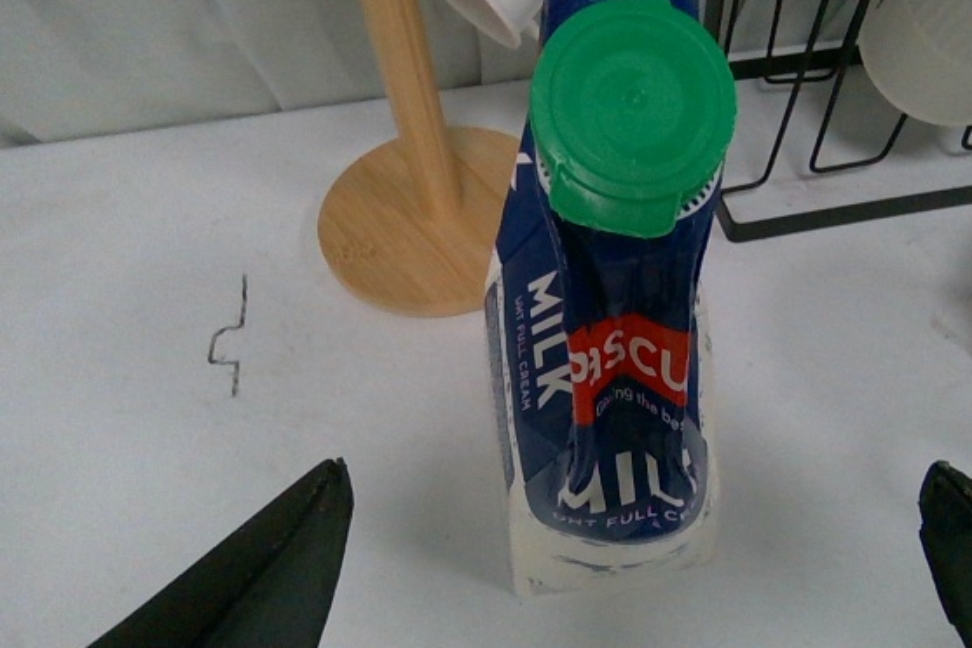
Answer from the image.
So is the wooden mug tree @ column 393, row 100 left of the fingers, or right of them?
left
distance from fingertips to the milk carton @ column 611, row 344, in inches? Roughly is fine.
1 in
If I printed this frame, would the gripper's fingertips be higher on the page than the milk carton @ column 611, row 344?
no
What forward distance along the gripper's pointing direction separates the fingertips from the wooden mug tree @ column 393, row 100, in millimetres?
213 mm
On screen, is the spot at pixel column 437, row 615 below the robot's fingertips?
yes
